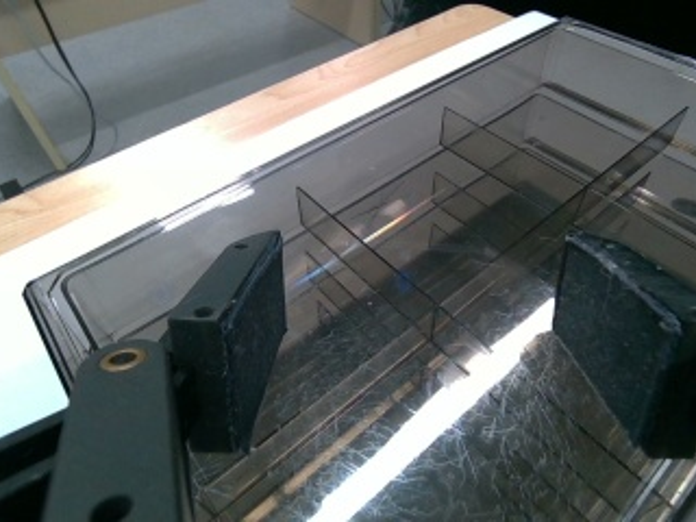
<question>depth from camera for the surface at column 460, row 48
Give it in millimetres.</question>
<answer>401 millimetres</answer>
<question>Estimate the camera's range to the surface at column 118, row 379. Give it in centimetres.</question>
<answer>6.4 centimetres</answer>
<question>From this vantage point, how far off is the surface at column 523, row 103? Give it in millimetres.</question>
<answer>220 millimetres</answer>
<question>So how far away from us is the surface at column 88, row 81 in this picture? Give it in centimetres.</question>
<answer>175.4 centimetres</answer>
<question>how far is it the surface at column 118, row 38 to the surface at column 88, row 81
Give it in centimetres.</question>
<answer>33.8 centimetres</answer>
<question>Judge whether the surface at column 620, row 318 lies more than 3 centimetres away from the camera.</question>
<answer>Yes</answer>
